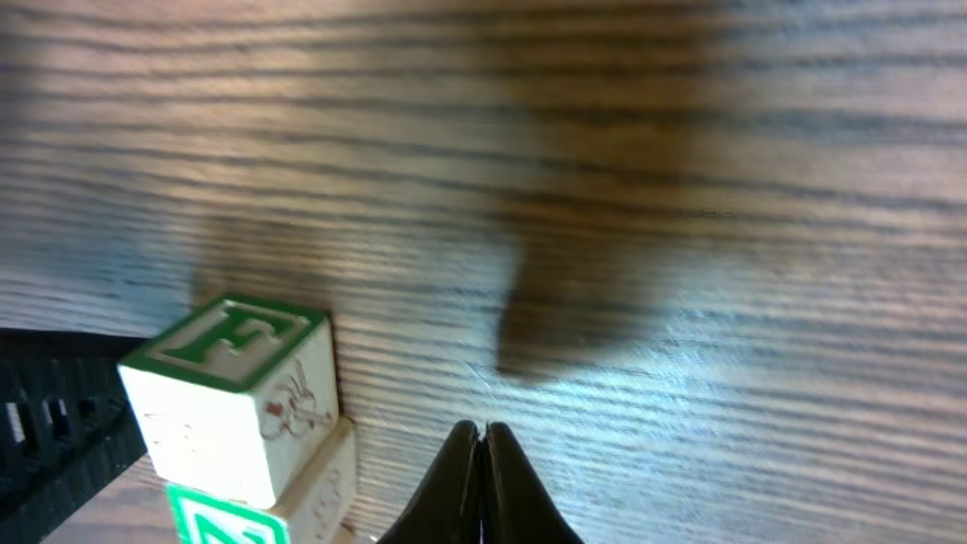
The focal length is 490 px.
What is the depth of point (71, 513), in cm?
9.8
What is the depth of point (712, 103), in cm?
7.3
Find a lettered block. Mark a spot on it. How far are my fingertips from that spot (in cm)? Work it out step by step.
Where the fingertips would meet: at (478, 450), depth ~ 9.5 cm
Lettered block: at (230, 380), depth ~ 9.0 cm
Ahead = object depth - fingertip depth = 9.0 - 9.5 = -0.5 cm
Right of the fingertips ~ -4.6 cm
Down from the fingertips ~ -1.5 cm
Straight-line distance = sqrt(ahead**2 + right**2 + down**2) = sqrt((-0.5)**2 + (-4.6)**2 + (-1.5)**2) = 4.9 cm
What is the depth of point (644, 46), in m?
0.072
